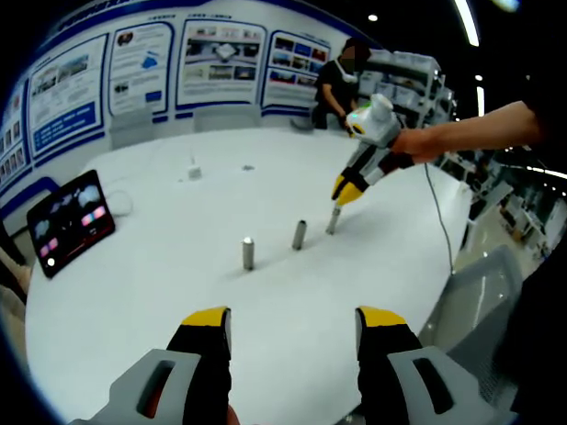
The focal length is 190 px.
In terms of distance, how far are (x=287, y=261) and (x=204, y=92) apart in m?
2.11

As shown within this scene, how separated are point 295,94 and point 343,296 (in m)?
2.62

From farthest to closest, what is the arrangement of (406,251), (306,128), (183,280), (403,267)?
(306,128), (406,251), (403,267), (183,280)

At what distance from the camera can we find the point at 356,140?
4.158 ft

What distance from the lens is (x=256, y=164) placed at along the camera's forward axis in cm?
62.1

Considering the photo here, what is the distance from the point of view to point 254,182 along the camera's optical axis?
51.5 cm

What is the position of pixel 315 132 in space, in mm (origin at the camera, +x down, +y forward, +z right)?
(-547, 1241, 215)

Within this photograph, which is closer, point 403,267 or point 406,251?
point 403,267

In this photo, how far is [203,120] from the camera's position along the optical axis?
942 mm

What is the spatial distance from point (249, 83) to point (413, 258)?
7.580 ft

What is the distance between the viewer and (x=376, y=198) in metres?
0.54

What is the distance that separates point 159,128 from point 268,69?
1.41m

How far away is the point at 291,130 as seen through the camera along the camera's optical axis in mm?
1175

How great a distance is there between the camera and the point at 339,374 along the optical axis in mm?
162

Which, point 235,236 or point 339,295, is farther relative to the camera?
point 235,236

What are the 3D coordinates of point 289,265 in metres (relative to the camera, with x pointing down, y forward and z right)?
(0.084, 0.302, 0.009)

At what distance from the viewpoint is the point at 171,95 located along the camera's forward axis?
4.870 ft

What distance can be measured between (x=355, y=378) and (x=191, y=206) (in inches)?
16.88

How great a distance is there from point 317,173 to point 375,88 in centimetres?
248.4

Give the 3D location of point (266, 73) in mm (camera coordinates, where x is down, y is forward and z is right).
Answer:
(-1648, 1886, -220)

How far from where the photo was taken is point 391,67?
5.571ft

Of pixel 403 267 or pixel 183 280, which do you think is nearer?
pixel 183 280

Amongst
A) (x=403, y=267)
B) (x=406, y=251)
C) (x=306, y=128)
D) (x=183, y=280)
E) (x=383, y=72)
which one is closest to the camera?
(x=183, y=280)
